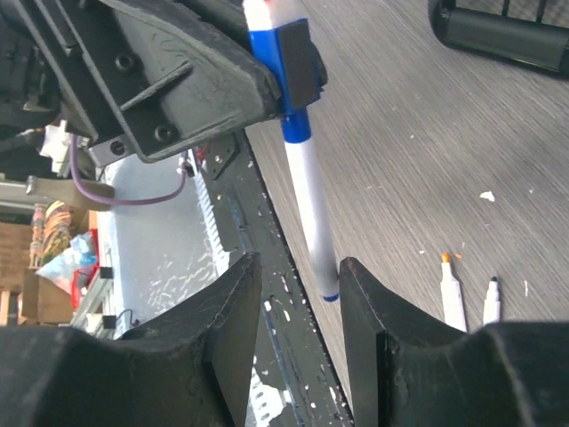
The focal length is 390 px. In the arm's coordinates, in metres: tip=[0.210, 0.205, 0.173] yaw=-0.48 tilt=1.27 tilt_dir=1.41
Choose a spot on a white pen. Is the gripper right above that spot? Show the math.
White pen: at (451, 285)
Spot straight below the gripper: (474, 288)
Error right in the picture ~ -0.013 m
Error up in the picture ~ 0.003 m
Picture right, in the arm's axes = (cos(yaw), sin(yaw)) = (cos(-0.48), sin(-0.48)) = (0.887, -0.462)
Picture up, in the arm's axes = (-sin(yaw), cos(yaw)) = (0.462, 0.887)
Move = error right * picture right + error up * picture up = -0.013 * (0.887, -0.462) + 0.003 * (0.462, 0.887) = (-0.010, 0.009) m
New position = tip + move = (0.210, 0.205) + (-0.010, 0.009) = (0.200, 0.214) m
Distance to move = sqrt((-0.010)**2 + 0.009**2) = 0.013 m
Lined up (within 0.02 m)? 0.013 < 0.02, so yes
